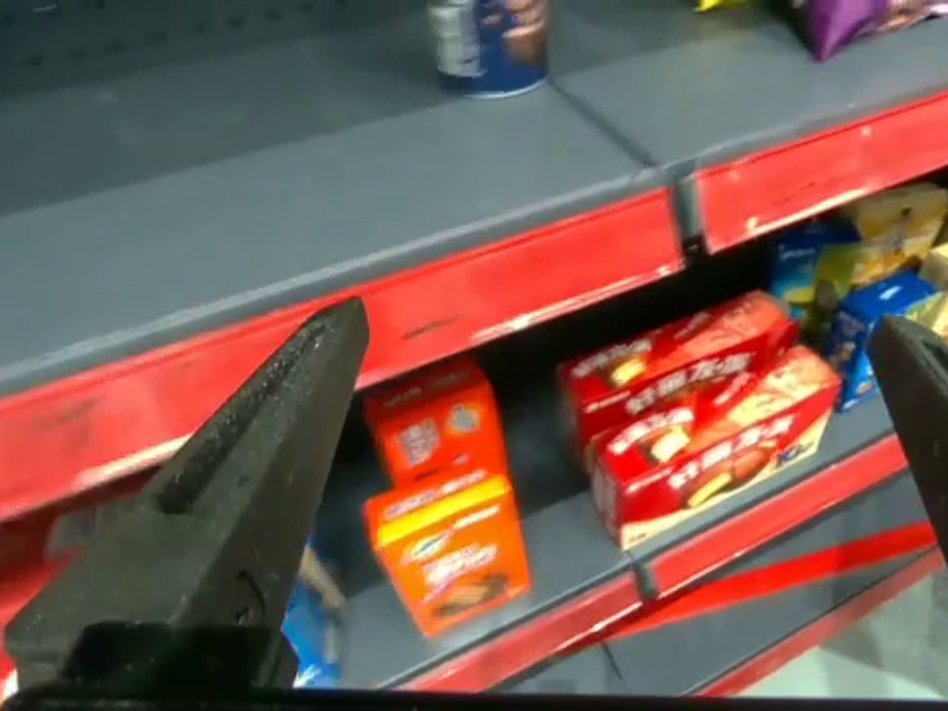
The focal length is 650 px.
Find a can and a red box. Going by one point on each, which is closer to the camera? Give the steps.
Can: pixel (490, 30), depth ~ 34.5 cm
Red box: pixel (713, 443), depth ~ 56.6 cm
Compare the depths: 34.5 < 56.6
Closer to the camera: can
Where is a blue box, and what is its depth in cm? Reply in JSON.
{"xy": [903, 295], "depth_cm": 64.7}
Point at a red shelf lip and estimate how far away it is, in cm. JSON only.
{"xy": [864, 157], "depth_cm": 34.7}
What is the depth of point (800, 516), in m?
0.670
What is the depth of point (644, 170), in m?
0.308
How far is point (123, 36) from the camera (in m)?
0.414
